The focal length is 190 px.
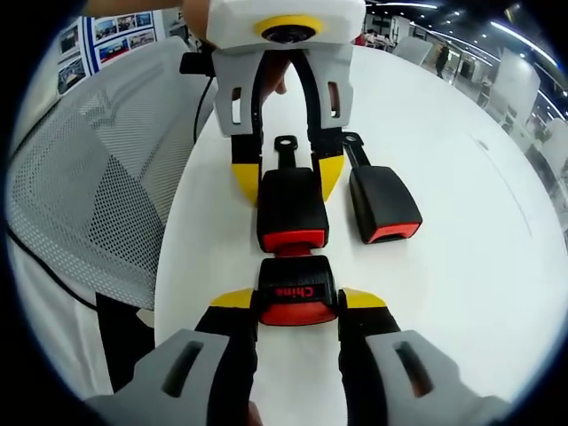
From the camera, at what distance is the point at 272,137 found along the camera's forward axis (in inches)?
8.92

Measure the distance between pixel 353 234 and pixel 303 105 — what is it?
0.23m

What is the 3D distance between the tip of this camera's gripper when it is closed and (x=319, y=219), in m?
0.06

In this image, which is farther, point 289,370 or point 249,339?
point 289,370

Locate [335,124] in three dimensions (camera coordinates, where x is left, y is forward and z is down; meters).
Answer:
(-0.035, 0.125, -0.064)

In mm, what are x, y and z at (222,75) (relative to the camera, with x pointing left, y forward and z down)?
(42, 91, -87)

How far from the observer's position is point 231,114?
4.32 inches

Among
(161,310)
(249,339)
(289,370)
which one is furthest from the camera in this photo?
(161,310)

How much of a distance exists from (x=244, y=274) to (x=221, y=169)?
4.99 inches

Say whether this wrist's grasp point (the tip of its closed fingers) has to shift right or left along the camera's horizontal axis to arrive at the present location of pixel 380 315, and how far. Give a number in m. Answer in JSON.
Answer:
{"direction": "right", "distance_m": 0.040}

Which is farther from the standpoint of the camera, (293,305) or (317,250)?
(317,250)

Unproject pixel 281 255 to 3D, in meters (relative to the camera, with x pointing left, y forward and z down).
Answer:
(0.005, 0.132, 0.031)

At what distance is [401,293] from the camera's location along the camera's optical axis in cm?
12.1

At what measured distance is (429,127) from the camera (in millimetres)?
248

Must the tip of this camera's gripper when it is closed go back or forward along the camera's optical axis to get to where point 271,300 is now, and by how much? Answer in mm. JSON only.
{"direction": "back", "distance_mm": 20}

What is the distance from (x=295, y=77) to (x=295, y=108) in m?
0.17

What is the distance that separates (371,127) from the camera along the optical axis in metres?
0.23

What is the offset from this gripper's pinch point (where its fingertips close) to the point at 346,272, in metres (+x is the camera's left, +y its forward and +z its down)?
(-0.041, 0.009, -0.015)

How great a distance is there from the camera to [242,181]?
0.14m

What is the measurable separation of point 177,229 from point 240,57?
0.16 m

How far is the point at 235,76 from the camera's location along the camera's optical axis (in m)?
0.09

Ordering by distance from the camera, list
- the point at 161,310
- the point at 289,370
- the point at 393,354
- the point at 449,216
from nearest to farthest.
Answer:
the point at 393,354
the point at 289,370
the point at 161,310
the point at 449,216

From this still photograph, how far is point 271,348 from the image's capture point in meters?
0.10

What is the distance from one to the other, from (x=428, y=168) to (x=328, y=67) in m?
0.20

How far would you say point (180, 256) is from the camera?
14.4cm

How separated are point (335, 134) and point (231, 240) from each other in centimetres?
12.0
